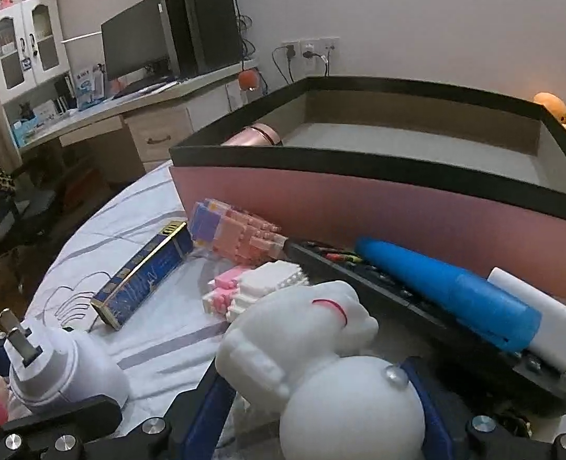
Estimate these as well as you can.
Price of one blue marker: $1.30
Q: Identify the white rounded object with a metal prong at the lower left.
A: It looks like a white electrical plug.
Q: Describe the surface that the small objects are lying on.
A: A white cloth with dark lines
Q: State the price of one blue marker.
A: One blue marker costs $1.30.
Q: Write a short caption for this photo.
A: Assorted small items are scattered on a table in front of an open pink box with a black rim.
Q: Which lies at a shorter distance from the camera: the spot at [426, 69] or the spot at [453, 336]?
A: the spot at [453, 336]
Q: how far away is the spot at [368, 373] from the spot at [547, 320]
No need to be exact.
A: 7 cm
Q: Depth reading at the spot at [60, 373]? No need to be exact.
A: 9 cm
